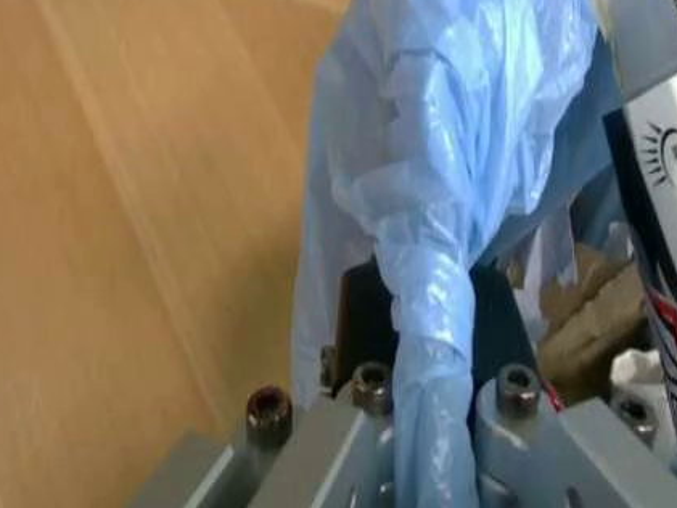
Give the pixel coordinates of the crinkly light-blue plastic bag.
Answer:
(457, 172)

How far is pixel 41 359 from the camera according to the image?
40.5 centimetres

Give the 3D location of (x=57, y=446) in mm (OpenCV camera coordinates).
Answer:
(-202, 104, 387)

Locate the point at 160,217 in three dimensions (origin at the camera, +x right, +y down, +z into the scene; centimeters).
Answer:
(-14.9, -2.3, 44.8)

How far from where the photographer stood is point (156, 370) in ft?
1.339

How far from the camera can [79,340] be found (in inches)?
16.18

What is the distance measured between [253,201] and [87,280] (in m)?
0.139

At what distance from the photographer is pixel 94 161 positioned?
18.14 inches

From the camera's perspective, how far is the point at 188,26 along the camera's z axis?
51.5cm

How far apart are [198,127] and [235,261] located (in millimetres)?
106

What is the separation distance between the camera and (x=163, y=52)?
503 mm

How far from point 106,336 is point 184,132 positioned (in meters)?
0.149

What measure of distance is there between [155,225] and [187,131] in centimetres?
7.4

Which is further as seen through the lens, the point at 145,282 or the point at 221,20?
the point at 221,20

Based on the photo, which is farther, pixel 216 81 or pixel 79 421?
pixel 216 81

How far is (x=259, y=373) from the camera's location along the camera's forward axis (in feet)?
1.358

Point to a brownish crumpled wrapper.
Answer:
(586, 323)

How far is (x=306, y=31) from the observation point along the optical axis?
20.59 inches
